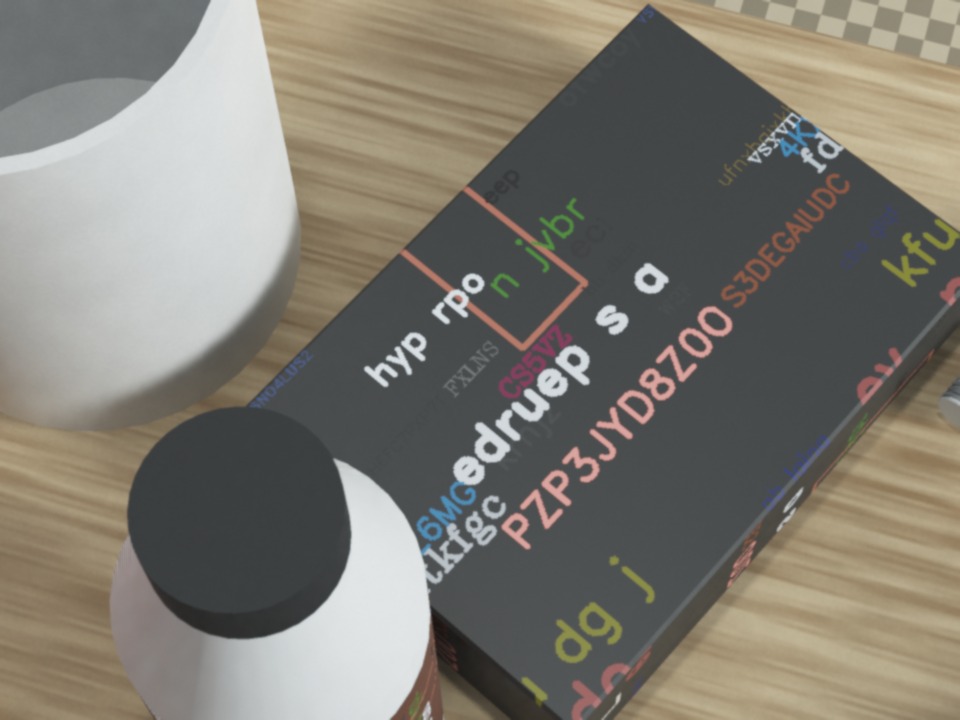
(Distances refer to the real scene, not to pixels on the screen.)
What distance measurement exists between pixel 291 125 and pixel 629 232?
0.089 m

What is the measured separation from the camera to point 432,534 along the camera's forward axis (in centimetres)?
40.2

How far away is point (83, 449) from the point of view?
443 millimetres

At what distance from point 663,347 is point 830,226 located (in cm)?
4.3

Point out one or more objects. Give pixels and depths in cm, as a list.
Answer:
- bottle (269, 581): 29.0 cm

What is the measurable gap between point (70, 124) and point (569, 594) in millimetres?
159

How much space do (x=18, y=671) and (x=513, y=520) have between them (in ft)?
0.344

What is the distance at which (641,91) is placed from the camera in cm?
43.8

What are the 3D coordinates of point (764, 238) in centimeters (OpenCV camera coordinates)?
(5.6, -2.4, 42.5)

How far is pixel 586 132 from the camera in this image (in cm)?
43.5

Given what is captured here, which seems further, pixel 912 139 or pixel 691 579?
pixel 912 139

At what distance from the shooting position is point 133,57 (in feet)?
1.522

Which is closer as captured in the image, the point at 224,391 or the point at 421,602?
the point at 421,602

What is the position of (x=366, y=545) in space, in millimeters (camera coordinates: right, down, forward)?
(-17, 27, 316)

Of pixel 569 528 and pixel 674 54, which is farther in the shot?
pixel 674 54

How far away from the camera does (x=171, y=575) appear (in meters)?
0.291

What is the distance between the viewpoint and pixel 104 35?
45.7 cm

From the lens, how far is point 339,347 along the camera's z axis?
41.7 centimetres
